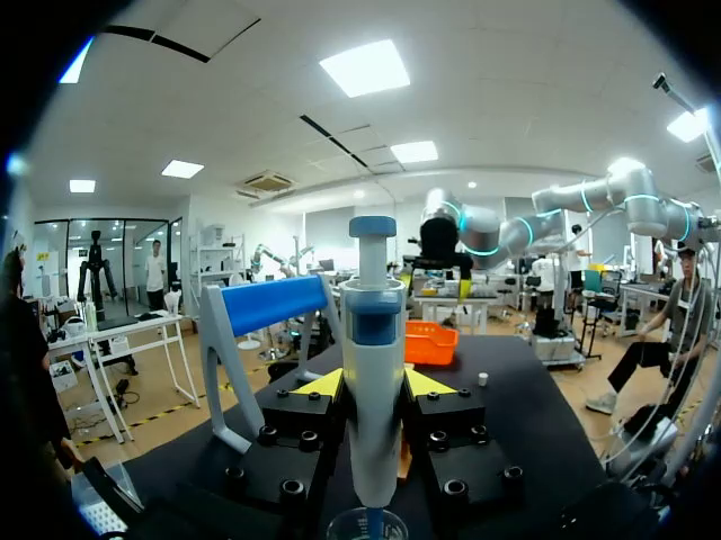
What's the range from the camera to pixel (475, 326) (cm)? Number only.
319

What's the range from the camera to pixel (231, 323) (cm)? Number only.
27

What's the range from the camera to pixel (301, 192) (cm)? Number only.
450

